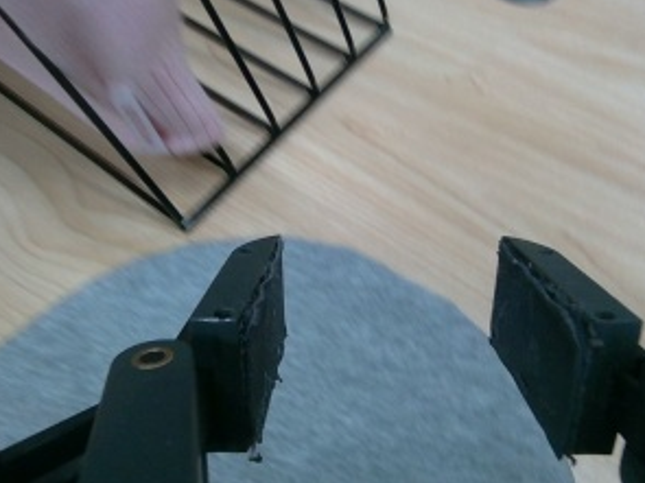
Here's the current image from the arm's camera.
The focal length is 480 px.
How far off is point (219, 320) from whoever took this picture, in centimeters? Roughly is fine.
7 centimeters.
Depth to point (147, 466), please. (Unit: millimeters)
51 millimeters.
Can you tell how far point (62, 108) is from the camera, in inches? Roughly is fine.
10 inches.
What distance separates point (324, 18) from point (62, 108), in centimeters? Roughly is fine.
15 centimeters.
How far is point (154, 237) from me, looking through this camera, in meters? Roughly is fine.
0.21 meters.
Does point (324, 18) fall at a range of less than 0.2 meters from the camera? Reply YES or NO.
NO.
